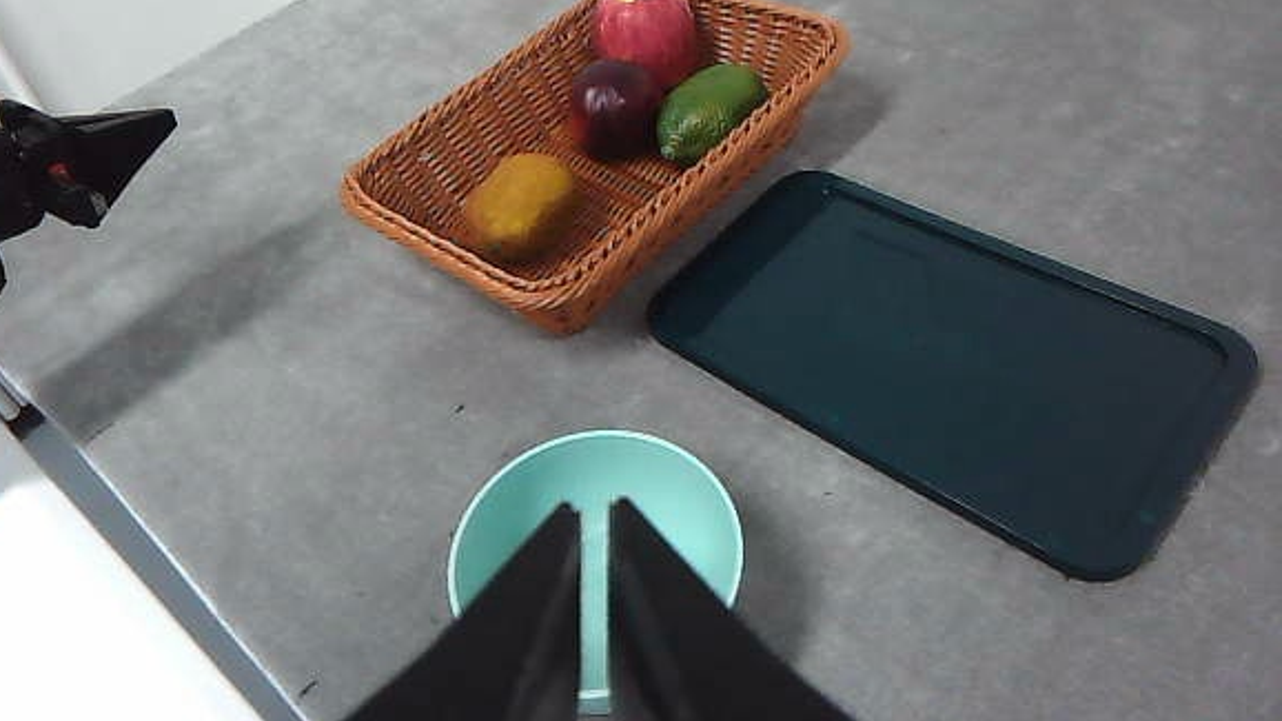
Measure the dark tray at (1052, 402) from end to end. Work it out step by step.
Real size ~ 26.4 cm
Endpoints: (738, 222), (1195, 477)
Size in the image = sqrt((1195 - 738)**2 + (477 - 222)**2) = 523 px
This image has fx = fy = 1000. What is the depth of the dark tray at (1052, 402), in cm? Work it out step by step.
Distance from the camera = focal length * real size / size in the image = 1000 * 26.4 / 523 = 50.5 cm
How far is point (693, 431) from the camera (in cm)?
50.1
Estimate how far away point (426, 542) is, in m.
0.481
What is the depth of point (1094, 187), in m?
0.577
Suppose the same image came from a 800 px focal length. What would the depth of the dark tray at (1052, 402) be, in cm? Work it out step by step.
Distance from the camera = focal length * real size / size in the image = 800 * 26.4 / 523 = 40.4 cm
